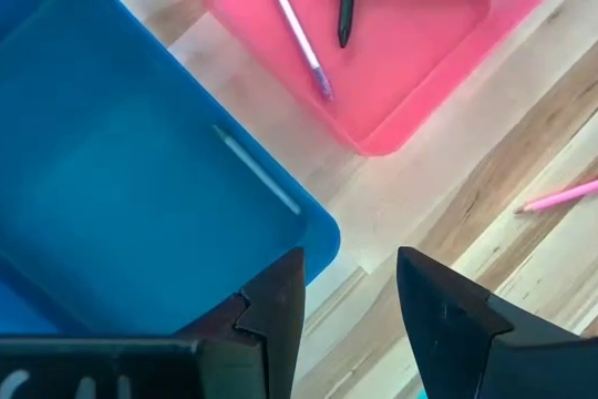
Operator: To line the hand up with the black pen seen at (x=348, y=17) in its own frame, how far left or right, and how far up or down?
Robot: right 0.006 meters, then up 0.093 meters
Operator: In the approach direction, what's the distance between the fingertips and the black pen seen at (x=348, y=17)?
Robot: 0.192 meters
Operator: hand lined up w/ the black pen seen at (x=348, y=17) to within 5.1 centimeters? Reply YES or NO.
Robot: NO
